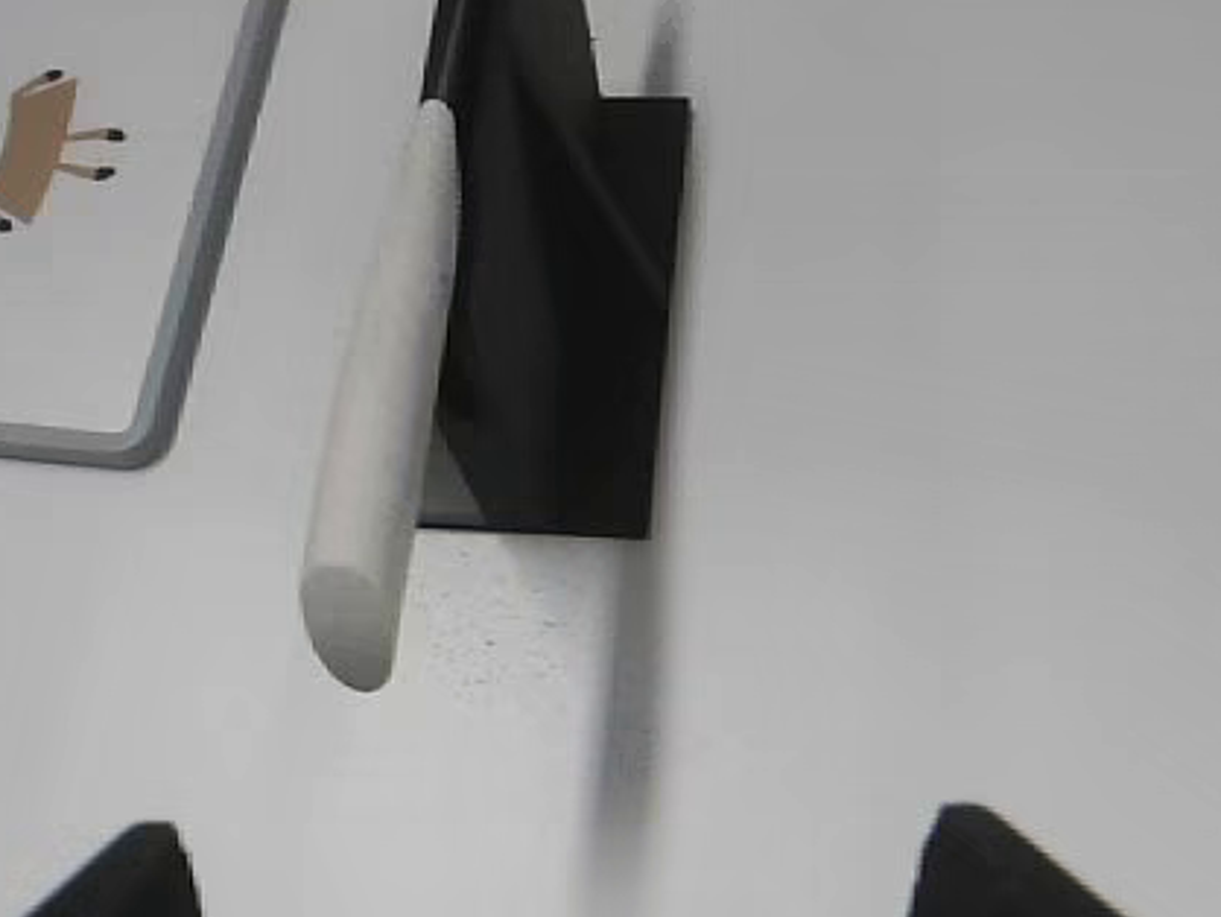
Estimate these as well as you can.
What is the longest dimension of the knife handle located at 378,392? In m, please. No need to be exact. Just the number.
0.13

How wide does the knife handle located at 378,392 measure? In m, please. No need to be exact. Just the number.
0.02

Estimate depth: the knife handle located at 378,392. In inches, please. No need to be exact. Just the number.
12

